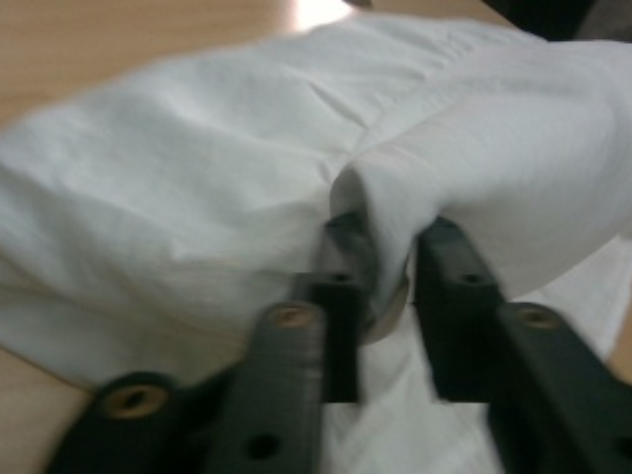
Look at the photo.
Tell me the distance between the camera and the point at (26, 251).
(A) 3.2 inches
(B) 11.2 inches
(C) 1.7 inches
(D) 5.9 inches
(D)

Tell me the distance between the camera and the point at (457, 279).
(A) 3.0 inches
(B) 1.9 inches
(A)

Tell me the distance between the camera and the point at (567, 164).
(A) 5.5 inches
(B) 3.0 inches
(A)

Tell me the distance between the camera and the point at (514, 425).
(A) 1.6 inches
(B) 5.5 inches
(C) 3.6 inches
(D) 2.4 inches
(D)

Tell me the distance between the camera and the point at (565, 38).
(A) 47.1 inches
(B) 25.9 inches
(A)

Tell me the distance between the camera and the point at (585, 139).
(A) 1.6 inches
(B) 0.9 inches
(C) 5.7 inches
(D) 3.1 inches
(C)

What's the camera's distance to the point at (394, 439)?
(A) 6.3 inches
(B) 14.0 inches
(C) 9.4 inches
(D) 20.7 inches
(A)

